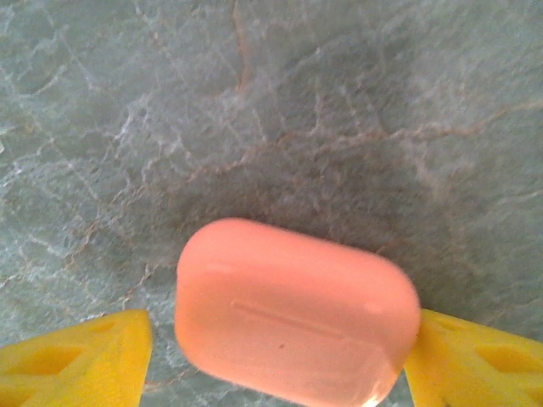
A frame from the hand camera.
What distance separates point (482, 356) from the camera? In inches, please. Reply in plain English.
2.8 inches or so.
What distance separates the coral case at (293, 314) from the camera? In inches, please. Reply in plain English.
3.0 inches or so.
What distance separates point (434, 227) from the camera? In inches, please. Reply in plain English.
3.2 inches or so.
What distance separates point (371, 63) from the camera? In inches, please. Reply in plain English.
2.9 inches or so.
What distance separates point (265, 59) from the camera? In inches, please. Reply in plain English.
3.0 inches or so.
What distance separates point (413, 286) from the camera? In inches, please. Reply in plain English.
3.5 inches or so.
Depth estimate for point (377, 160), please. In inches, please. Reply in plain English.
That's 3.1 inches.
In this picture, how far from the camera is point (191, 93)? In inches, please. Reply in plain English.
The depth is 3.3 inches.
